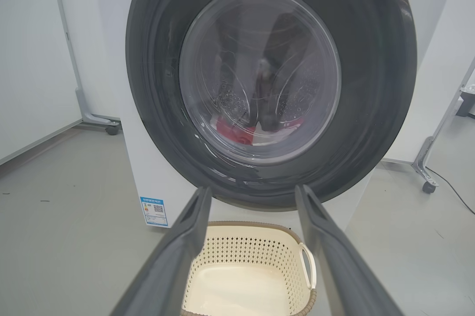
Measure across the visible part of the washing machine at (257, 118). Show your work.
Real span ≈ 51.6 cm
Opposite edges: (121, 118), (404, 118)
Apparent span = 404 − 121 = 283 px
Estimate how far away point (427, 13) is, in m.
0.315
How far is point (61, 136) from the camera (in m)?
1.071
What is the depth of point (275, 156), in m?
0.463
